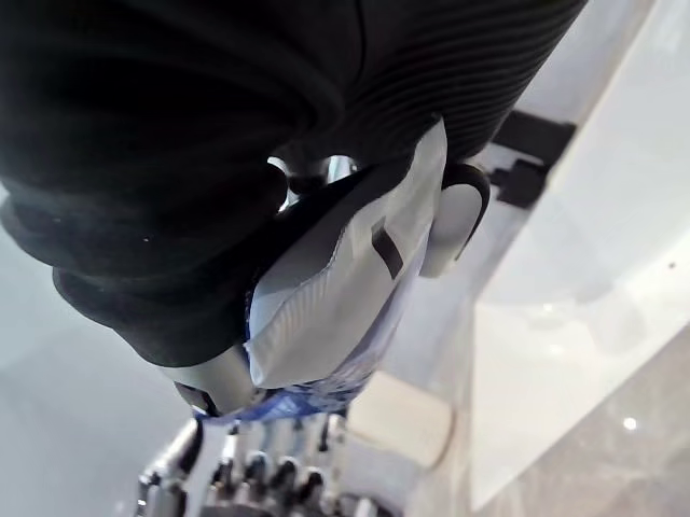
The distance from the camera to the surface at x=327, y=131 is 68 mm.
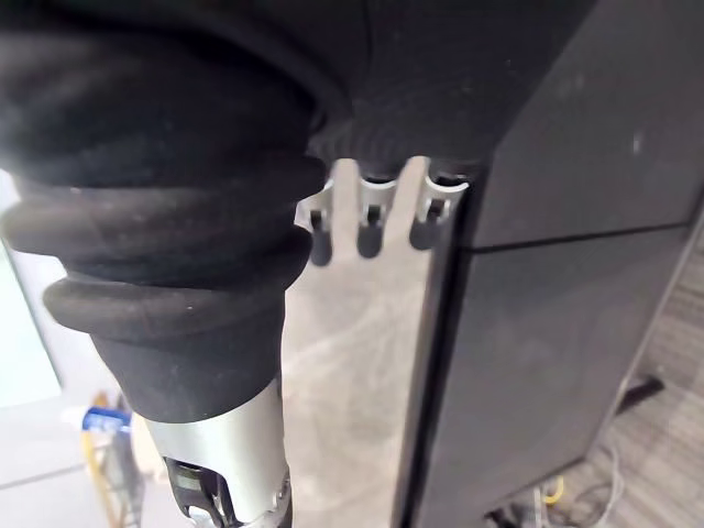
The distance from the camera to the surface at x=476, y=105 is 71 mm.
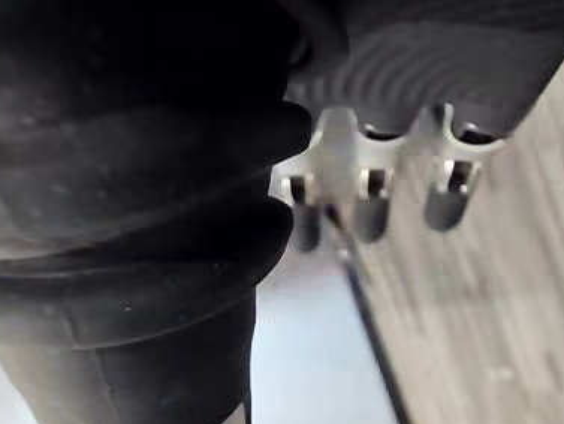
The distance from the camera to the surface at x=509, y=277 is 938 mm.
